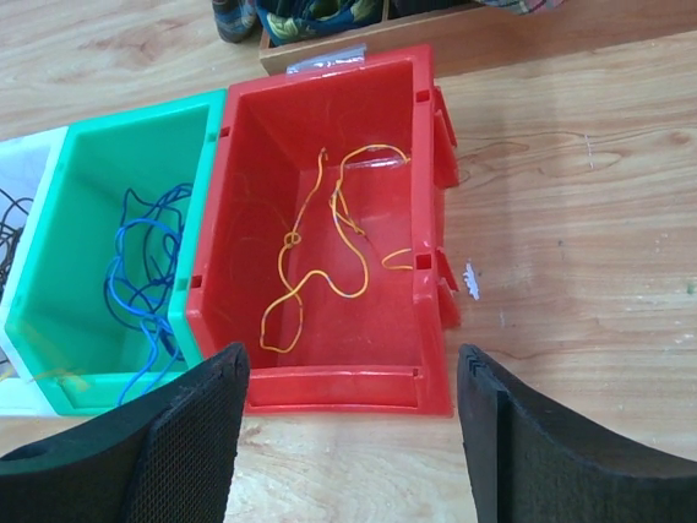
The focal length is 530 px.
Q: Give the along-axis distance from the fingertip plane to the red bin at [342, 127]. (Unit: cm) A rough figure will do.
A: 20
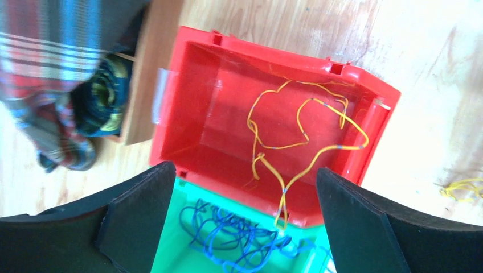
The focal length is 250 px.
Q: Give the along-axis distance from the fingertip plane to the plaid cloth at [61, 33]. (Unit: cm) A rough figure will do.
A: 7
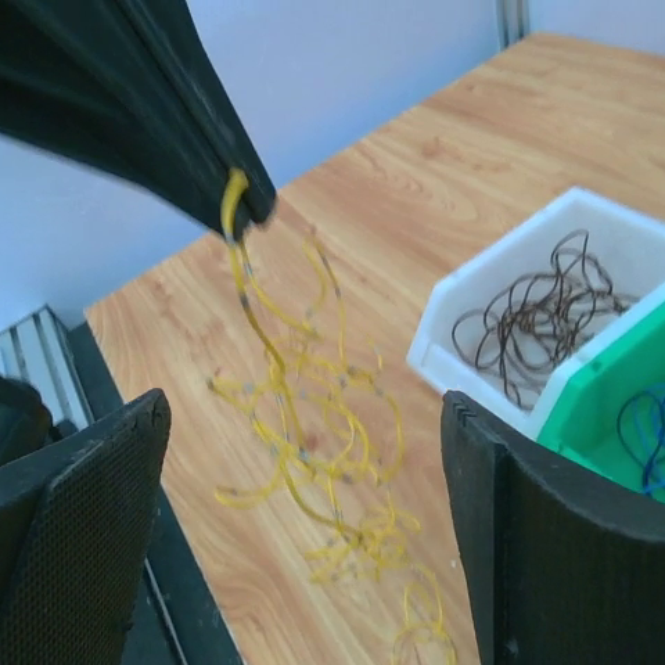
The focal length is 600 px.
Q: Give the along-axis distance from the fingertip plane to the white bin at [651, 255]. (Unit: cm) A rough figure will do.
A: 23
